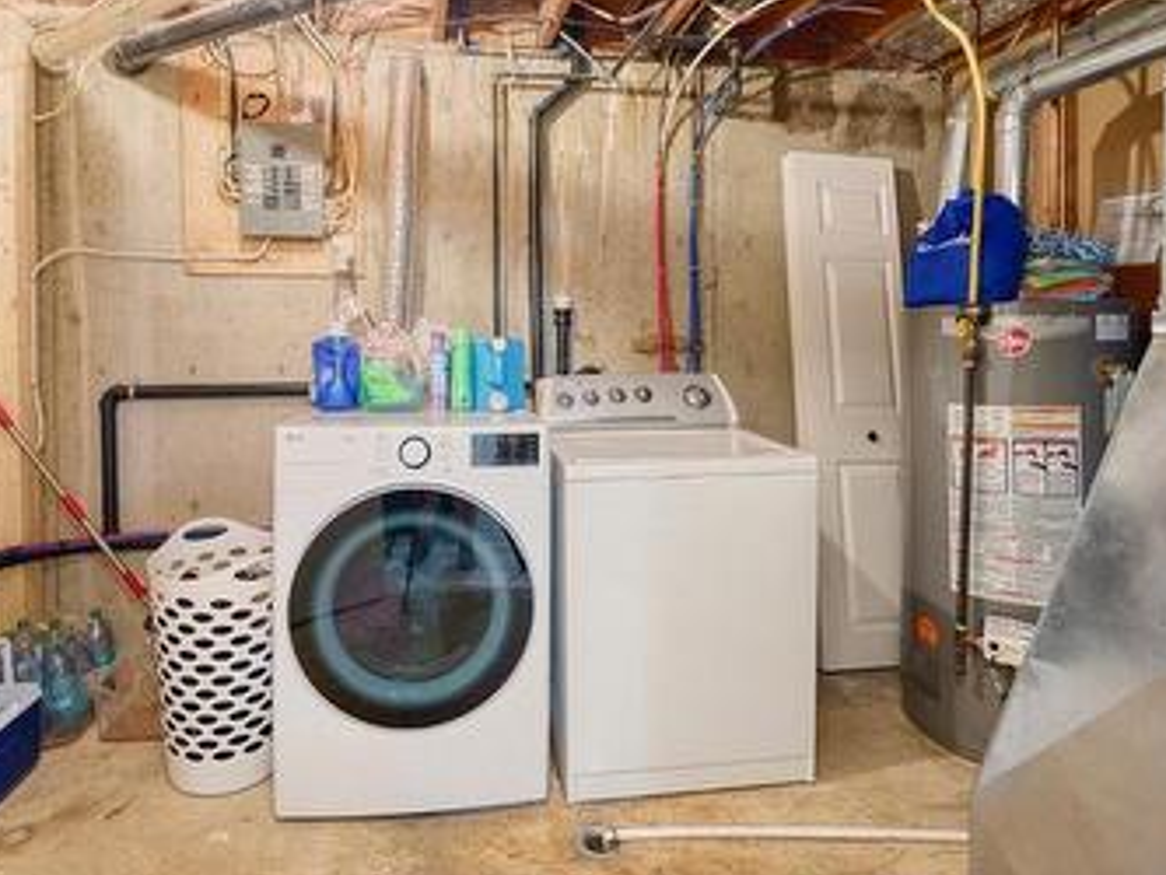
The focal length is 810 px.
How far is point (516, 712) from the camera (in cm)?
197.8
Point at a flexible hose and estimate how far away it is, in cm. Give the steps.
Position in the image: (758, 831)
Edges: (579, 834), (968, 834)
Size in pixels = 968 - 579 = 389 px
Real size ≈ 87.9 cm
Depth = focal length * real size / size in pixels = 810 * 87.9 / 389 = 183.0 cm
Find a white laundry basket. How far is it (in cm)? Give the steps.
Position in the image: (215, 652)
Edges: (211, 519), (218, 792)
Size in pixels = sqrt((218 - 211)^2 + (792 - 519)^2) = 273 px
Real size ≈ 69.6 cm
Depth = focal length * real size / size in pixels = 810 * 69.6 / 273 = 206.5 cm
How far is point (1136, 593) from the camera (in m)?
1.185
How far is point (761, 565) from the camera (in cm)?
200.5
